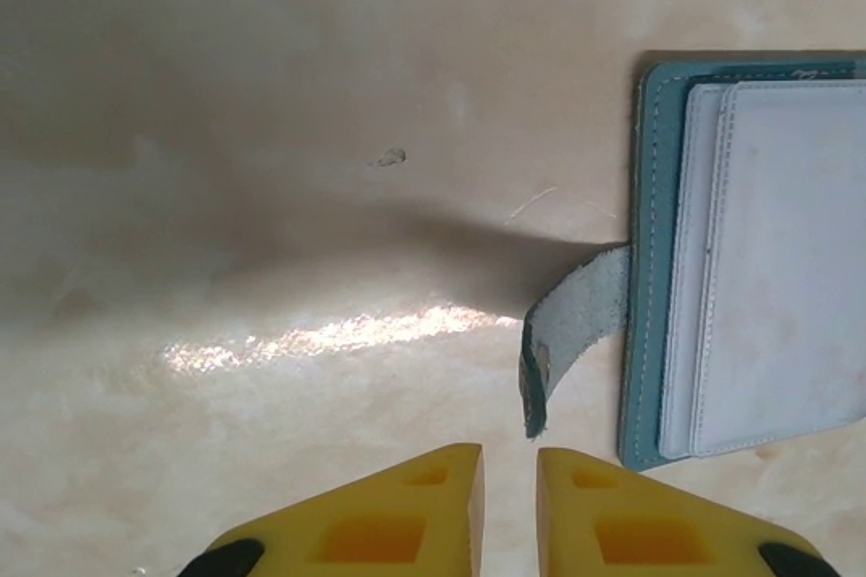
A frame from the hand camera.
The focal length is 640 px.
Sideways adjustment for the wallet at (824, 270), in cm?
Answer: Right 8.0 cm
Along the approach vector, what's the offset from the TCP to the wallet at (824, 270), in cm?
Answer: 7.3 cm
